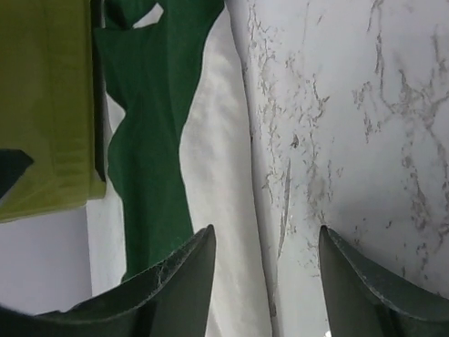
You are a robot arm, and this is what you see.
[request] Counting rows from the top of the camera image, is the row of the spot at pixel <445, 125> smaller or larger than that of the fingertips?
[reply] Smaller
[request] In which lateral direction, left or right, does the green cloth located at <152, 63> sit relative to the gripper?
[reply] Left
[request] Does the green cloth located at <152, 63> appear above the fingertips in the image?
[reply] Yes
